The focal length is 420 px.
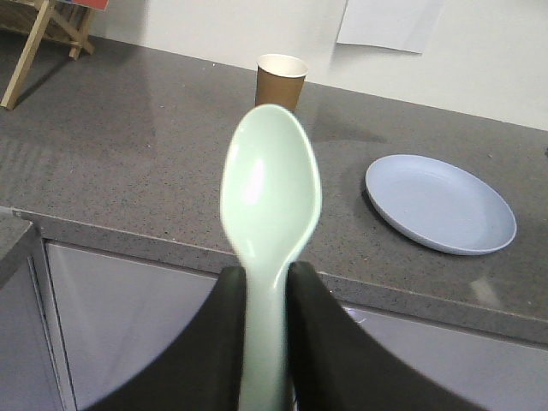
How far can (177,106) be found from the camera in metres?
0.790

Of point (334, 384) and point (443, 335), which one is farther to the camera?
point (443, 335)

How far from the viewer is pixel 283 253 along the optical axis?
0.436 feet

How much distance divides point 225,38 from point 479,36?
1.785ft

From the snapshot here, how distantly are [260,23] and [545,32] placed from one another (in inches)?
23.22

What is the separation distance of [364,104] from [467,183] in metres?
0.321

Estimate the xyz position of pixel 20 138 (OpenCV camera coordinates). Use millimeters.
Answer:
(-362, -74, 632)

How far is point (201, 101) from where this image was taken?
0.823 m

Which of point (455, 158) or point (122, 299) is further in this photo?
point (455, 158)

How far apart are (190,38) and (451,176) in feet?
2.090

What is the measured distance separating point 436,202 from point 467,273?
0.461 ft

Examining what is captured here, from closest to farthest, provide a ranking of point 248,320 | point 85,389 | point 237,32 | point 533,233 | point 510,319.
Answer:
point 248,320, point 510,319, point 533,233, point 85,389, point 237,32

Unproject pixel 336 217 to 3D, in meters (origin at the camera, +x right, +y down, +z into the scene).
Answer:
(0.105, 0.043, 0.607)

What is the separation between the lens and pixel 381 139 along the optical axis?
0.821 meters

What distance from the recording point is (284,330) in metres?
0.115

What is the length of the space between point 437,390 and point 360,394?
1.2cm

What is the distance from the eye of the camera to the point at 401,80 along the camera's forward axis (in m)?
0.968

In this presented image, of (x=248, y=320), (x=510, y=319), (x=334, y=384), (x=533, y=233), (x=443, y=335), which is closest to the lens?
(x=334, y=384)

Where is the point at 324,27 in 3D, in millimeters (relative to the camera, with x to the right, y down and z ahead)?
(130, -348, 919)

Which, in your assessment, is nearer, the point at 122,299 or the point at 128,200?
the point at 128,200

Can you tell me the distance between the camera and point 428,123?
912 millimetres

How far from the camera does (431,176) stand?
0.719m

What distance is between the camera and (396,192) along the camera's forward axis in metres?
0.670
